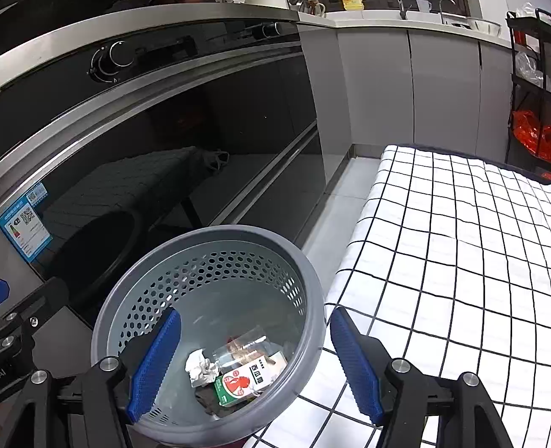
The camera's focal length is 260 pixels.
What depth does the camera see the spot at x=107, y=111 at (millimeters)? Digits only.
268

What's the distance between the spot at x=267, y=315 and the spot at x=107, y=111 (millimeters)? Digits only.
386

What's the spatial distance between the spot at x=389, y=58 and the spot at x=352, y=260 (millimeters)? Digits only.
1191

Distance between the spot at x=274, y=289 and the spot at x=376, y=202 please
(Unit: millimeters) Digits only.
190

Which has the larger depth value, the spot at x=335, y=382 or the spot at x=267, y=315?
spot at x=267, y=315

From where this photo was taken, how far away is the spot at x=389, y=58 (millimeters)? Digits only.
975

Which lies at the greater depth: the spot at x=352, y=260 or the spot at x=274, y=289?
spot at x=274, y=289

